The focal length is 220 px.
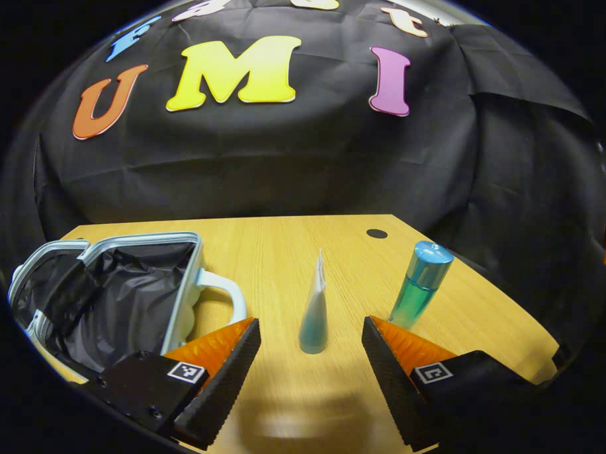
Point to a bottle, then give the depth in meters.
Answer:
(421, 285), 0.145 meters

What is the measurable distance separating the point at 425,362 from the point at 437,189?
2.197 feet

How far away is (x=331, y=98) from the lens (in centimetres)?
43.7

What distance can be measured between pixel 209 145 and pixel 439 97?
0.715 m

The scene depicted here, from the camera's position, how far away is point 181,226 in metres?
0.484

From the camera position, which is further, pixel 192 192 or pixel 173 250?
pixel 192 192

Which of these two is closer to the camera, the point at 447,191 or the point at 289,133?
the point at 289,133

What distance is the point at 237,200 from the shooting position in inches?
20.57

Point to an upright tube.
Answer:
(313, 310)

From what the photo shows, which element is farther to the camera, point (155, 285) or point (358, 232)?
point (358, 232)

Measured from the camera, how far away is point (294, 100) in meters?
0.429

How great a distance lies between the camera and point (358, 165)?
1.746 ft

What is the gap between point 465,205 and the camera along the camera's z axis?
563mm

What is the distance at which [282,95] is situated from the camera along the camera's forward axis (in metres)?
0.420

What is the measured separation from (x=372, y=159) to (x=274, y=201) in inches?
11.71

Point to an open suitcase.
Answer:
[113,297]

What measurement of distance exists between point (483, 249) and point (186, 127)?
39.18 inches

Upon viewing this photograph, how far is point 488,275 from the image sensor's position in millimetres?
511

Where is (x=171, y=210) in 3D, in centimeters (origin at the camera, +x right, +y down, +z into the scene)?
(-36.6, -5.4, 49.7)

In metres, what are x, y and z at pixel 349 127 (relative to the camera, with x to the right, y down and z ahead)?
(0.116, -0.295, 0.479)
